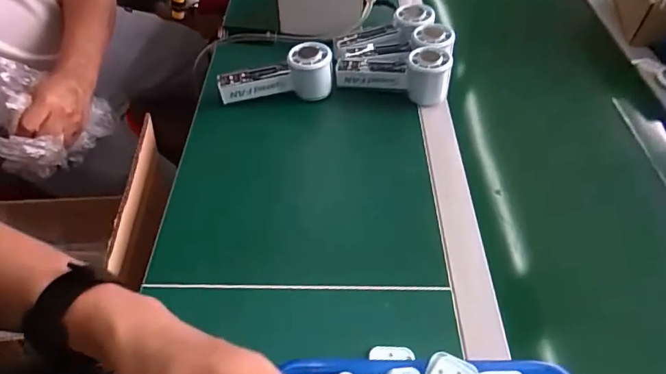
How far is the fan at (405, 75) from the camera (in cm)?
64.8
